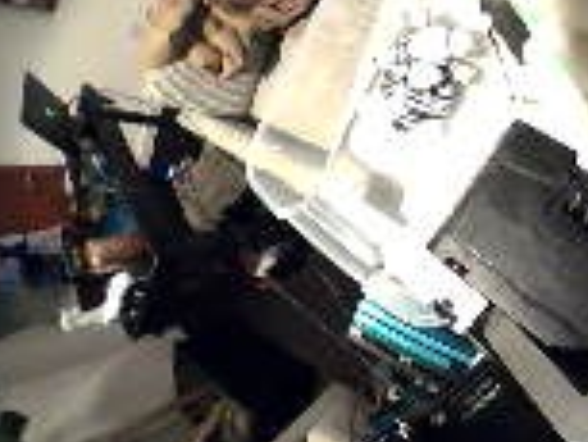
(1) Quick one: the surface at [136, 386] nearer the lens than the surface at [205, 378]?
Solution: no
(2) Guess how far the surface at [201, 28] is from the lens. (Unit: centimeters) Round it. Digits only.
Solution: 76
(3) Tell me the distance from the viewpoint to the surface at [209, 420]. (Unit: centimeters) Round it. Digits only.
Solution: 131
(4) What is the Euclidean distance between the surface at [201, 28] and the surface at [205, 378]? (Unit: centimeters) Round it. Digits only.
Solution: 141
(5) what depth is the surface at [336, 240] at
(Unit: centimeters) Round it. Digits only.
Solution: 32
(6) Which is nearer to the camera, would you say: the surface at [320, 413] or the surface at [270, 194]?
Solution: surface at [270, 194]
